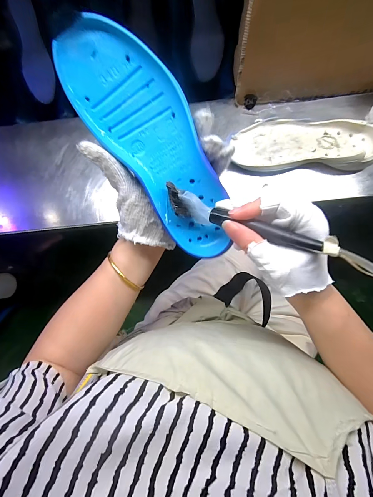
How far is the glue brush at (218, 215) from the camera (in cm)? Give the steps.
Edges: (169, 198), (339, 255)
Real span across the line of sight ≈ 16.7 cm
Apparent span = √((339 − 169)² + (255 − 198)²) = 179 px
Focal length ≈ 250 px
Distance = focal length × real span / apparent span = 250 × 16.7 / 179 = 23.3 cm
